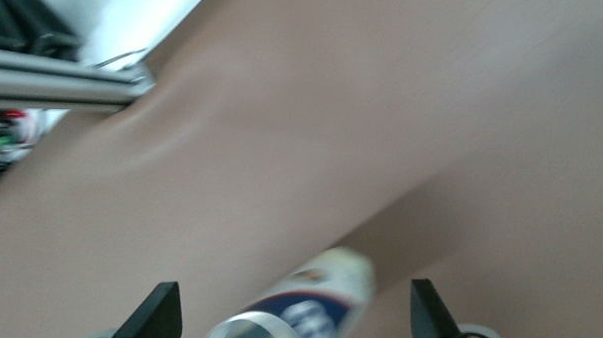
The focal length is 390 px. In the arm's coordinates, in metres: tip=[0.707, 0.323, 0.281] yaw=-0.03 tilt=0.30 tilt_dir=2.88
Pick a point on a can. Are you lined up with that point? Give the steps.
Can: pixel (324, 300)
Where the gripper would land: (384, 186)
Gap right in the image ≈ -0.028 m
Gap up in the image ≈ -0.072 m
Image right, in the arm's axes = (cos(yaw), sin(yaw)) = (cos(-0.03), sin(-0.03)) = (1.000, -0.030)
Image up, in the arm's axes = (-sin(yaw), cos(yaw)) = (0.030, 1.000)
Move = gap right × image right + gap up × image up = -0.028 × (1.000, -0.030) + (-0.072) × (0.030, 1.000) = (-0.030, -0.071) m
Target = tip + move = (0.707, 0.323) + (-0.030, -0.071) = (0.677, 0.252) m
Length of the move = √((-0.030)² + (-0.071)²) = 0.077 m
Lined up (within 0.02 m)? 0.077 ≥ 0.02, so no
